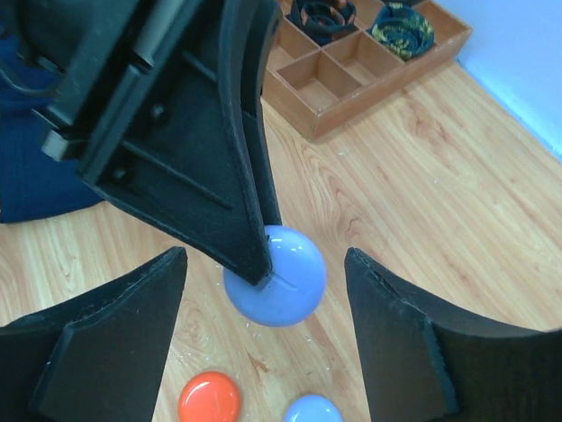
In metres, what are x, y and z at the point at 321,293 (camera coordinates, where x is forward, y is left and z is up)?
(0.161, -0.019, -0.038)

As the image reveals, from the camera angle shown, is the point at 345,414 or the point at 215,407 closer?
the point at 215,407

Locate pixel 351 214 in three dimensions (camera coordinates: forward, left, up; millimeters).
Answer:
(403, -81, -4)

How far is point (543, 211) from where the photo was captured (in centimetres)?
44.5

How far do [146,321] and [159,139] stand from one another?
6.9 centimetres

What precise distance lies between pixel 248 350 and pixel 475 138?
0.423 m

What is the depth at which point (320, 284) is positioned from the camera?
0.158m

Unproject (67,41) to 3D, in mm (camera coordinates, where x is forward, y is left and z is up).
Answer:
(129, 80, 63)

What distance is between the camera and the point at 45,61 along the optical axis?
0.145m

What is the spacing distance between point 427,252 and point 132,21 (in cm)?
36.6

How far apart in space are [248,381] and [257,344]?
31mm

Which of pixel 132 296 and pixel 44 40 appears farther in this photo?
pixel 44 40

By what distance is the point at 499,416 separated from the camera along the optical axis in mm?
52

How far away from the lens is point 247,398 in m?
0.296

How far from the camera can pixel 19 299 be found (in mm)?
309

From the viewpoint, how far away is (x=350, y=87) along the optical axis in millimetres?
461

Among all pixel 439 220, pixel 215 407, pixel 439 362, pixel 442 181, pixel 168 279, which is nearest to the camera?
pixel 439 362

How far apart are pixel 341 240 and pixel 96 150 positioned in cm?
29.5

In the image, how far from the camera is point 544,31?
1.578ft

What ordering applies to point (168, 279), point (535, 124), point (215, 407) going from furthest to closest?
1. point (535, 124)
2. point (215, 407)
3. point (168, 279)

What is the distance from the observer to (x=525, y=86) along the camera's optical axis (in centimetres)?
52.8

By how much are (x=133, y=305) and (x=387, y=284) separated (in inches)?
2.83
